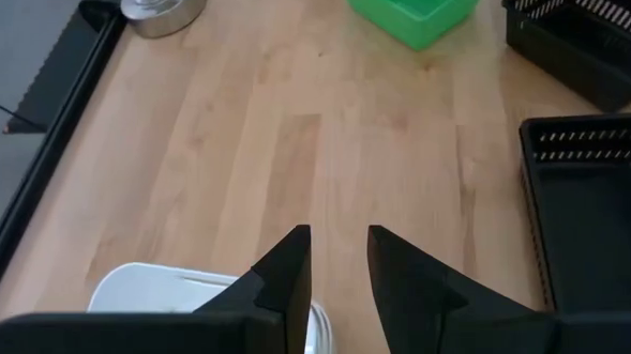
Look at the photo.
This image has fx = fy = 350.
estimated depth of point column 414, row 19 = 0.364 m
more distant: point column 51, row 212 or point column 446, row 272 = point column 51, row 212
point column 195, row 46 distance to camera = 0.493 m
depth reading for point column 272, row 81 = 0.430 m
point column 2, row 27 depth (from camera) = 2.087 m
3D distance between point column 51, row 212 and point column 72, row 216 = 0.034 m
